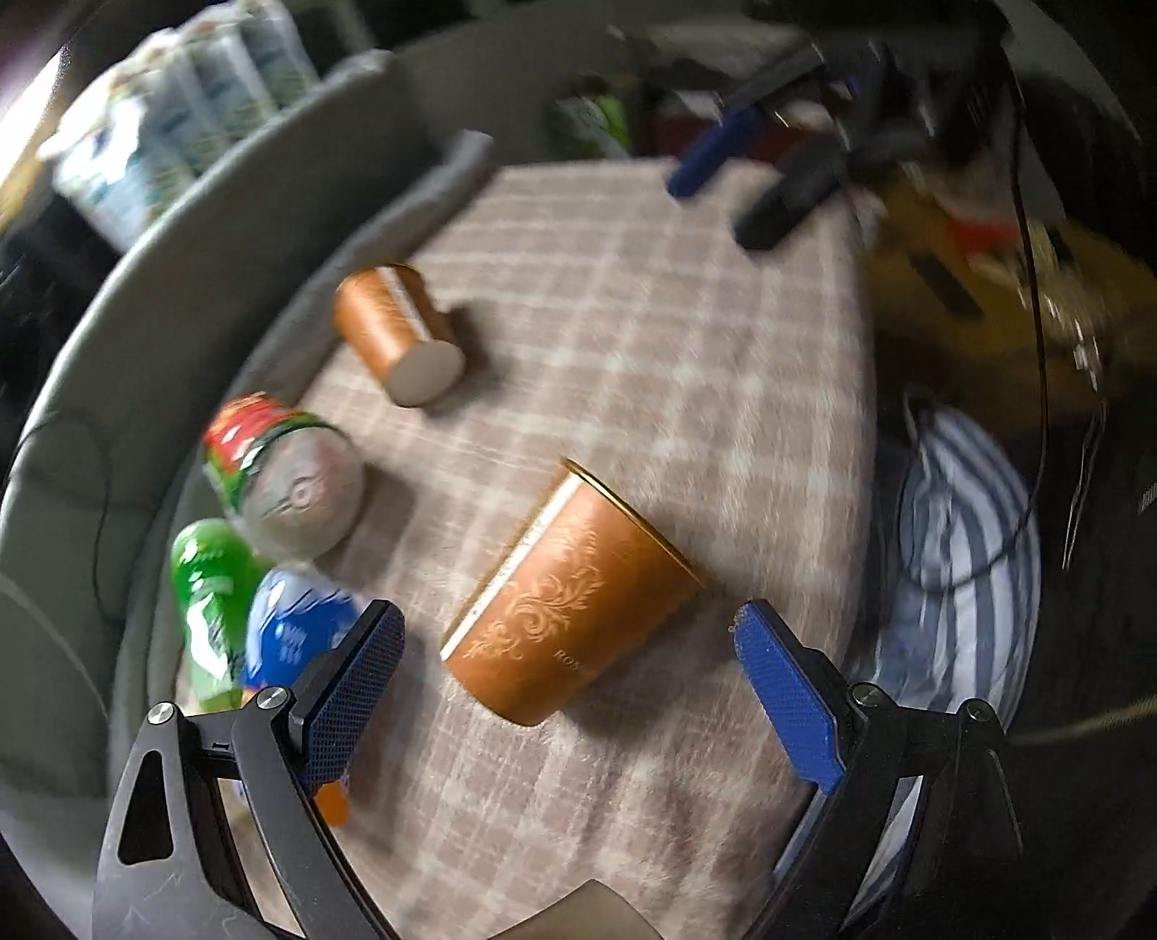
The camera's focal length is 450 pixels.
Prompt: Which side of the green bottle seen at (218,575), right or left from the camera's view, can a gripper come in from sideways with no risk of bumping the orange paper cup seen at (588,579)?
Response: left

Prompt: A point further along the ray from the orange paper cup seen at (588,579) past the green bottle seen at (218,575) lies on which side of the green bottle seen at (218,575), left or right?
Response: left

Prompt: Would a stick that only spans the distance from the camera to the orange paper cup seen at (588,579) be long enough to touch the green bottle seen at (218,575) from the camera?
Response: no

